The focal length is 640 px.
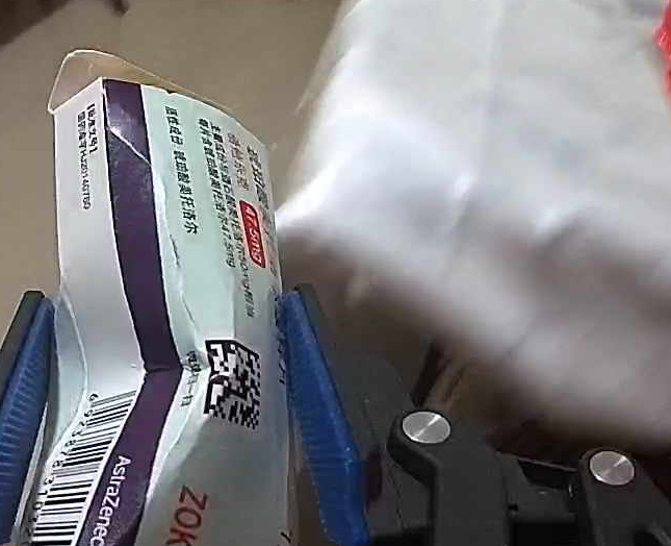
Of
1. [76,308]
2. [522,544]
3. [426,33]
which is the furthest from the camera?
[426,33]

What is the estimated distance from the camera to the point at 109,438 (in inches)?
3.31

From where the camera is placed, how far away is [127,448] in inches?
3.27

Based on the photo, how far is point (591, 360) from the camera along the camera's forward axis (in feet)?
0.859

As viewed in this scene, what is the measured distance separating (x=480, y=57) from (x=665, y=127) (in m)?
0.122

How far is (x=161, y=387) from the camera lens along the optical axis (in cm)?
8.8

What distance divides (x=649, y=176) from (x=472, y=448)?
0.266 metres

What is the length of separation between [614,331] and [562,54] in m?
0.201

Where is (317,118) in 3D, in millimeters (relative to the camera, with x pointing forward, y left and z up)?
(294, 7, 72)

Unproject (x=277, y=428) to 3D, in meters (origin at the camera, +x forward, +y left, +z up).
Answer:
(0.099, 0.008, -0.025)

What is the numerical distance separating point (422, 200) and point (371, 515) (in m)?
0.193

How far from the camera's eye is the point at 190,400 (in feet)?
0.287

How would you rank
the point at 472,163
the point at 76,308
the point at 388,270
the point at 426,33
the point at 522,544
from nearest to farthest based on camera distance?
the point at 522,544
the point at 76,308
the point at 388,270
the point at 472,163
the point at 426,33

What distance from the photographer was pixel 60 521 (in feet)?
0.250

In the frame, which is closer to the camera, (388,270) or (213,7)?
(388,270)

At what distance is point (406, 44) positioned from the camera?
35.2cm

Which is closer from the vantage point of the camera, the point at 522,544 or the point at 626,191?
the point at 522,544

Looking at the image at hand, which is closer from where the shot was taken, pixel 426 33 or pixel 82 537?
pixel 82 537

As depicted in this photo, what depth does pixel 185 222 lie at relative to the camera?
4.00 inches

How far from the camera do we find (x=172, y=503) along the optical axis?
8.0 centimetres

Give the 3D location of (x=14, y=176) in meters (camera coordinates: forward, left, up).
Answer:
(1.220, 0.675, 0.191)

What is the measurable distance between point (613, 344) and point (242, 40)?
1.709m
